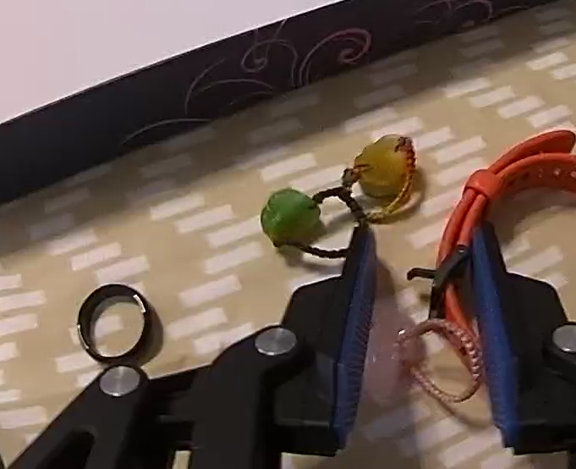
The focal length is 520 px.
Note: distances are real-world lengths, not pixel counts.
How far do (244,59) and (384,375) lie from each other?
9.1cm

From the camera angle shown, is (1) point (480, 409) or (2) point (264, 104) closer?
(1) point (480, 409)

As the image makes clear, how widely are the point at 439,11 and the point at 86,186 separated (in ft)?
0.41

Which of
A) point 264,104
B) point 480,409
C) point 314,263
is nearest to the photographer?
point 480,409

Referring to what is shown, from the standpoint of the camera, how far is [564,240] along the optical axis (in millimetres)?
132

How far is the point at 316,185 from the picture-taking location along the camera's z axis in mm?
147

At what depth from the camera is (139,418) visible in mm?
77

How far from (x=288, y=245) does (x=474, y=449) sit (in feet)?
0.23

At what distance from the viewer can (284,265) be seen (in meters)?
0.14

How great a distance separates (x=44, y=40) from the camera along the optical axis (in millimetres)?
181

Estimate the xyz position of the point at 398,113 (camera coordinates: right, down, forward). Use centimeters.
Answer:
(3.4, -3.7, 15.5)

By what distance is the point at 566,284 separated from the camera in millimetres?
127

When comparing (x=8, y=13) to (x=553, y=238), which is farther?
(x=8, y=13)

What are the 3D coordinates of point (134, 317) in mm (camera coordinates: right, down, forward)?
(-42, 23, 136)

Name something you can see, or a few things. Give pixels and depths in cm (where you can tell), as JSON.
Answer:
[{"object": "orange watch", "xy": [558, 173], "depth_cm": 13.4}, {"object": "dark blue box", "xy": [288, 63], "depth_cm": 14.7}, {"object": "pink cord charm", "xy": [444, 355]}, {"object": "black ring", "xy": [118, 321]}]

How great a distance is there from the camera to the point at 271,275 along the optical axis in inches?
5.41

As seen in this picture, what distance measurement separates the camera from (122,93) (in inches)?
5.25

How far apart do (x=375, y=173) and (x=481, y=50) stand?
0.07m
